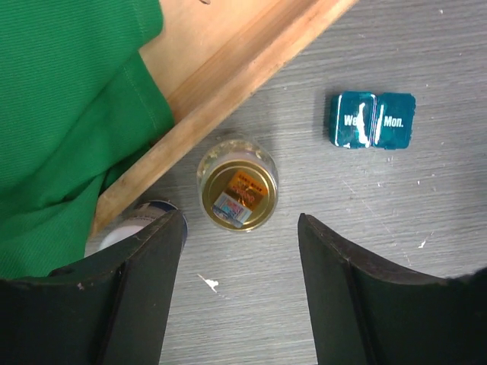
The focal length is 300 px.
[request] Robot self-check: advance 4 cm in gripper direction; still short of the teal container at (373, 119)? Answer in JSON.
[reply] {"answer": true}
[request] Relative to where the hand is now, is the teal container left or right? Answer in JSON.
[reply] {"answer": "right"}
